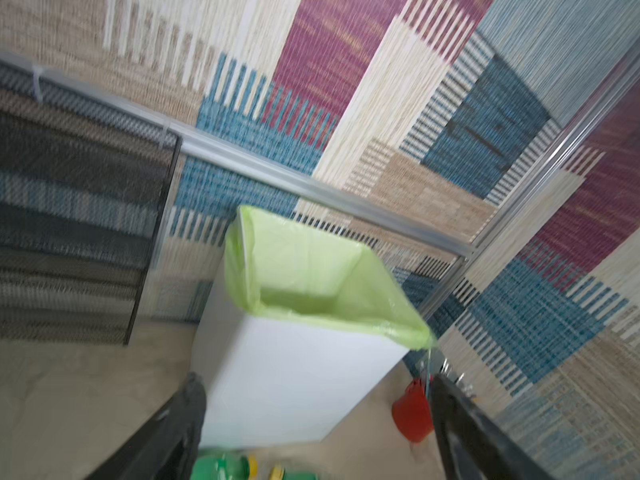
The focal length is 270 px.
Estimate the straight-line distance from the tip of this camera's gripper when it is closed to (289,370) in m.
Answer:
0.288

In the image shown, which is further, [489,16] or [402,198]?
[402,198]

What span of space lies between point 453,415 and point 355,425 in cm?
62.8

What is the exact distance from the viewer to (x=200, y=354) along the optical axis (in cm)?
45.0

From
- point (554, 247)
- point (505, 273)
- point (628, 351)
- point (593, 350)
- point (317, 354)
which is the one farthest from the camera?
point (505, 273)

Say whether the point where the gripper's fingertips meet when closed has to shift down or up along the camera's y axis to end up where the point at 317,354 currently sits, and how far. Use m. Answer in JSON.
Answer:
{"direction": "down", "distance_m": 0.091}

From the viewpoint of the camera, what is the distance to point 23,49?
1.000 ft

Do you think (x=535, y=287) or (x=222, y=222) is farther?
(x=535, y=287)

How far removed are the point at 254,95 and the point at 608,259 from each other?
755 mm

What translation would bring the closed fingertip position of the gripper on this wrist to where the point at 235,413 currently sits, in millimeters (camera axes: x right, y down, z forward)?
(-119, 182, 292)

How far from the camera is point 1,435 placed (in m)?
0.347

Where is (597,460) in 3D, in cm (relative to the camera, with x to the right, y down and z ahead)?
(52.8, 39.2, 53.3)

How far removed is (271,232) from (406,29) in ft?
1.225

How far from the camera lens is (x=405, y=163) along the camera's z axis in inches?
22.05

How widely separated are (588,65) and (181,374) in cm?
99.6

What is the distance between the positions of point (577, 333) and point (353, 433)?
51.9cm

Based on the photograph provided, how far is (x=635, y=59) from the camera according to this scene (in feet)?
1.854

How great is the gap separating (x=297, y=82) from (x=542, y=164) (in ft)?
2.124

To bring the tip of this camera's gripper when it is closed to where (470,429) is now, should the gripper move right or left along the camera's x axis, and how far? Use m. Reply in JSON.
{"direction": "right", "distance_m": 0.042}

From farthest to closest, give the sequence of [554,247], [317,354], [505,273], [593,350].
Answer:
[505,273] → [554,247] → [593,350] → [317,354]

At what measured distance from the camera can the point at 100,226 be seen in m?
0.439

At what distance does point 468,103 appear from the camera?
519 millimetres

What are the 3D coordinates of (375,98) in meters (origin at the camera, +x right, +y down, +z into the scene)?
(0.094, -0.231, 0.461)

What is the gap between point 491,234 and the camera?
0.754m

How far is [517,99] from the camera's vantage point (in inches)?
21.54

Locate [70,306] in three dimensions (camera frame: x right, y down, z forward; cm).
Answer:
(-44.6, 11.0, 47.7)

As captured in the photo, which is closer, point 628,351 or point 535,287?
point 628,351
